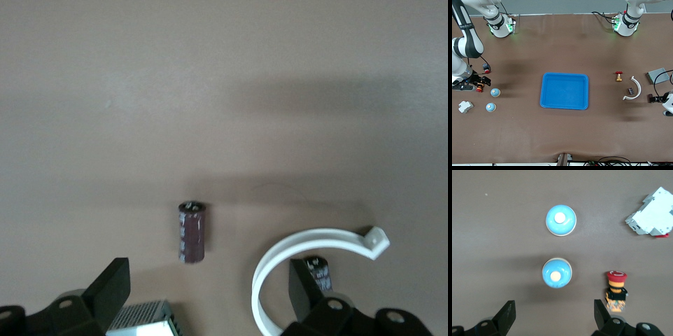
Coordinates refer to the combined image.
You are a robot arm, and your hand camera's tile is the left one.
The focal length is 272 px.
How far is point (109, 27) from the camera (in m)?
0.26
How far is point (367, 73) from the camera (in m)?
0.25
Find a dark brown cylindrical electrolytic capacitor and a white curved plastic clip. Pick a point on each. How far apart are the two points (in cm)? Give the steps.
Dark brown cylindrical electrolytic capacitor: pixel (190, 231), depth ≈ 28.3 cm
White curved plastic clip: pixel (306, 242), depth ≈ 27.7 cm
Gap in the image plane ≈ 11.9 cm
Depth gap = 28.3 - 27.7 = 0.6 cm
Straight-line distance = sqrt(gap in the image plane^2 + depth gap^2) = sqrt(11.9^2 + 0.6^2) = 11.9 cm
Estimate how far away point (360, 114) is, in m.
0.26
